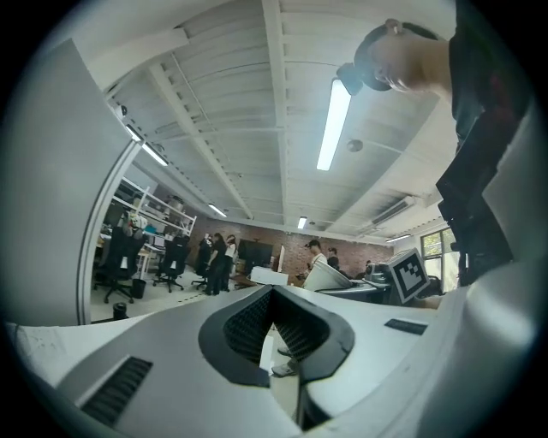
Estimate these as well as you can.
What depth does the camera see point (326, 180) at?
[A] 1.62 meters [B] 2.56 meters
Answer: [B]
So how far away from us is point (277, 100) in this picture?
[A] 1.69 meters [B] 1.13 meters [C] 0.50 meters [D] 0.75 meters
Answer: [B]
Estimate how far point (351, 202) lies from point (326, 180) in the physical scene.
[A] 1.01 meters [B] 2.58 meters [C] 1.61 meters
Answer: [A]
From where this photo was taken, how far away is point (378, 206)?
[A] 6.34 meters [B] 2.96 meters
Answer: [B]
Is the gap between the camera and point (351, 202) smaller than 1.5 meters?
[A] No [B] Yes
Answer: [A]
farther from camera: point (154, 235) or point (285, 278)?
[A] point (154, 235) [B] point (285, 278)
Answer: [A]
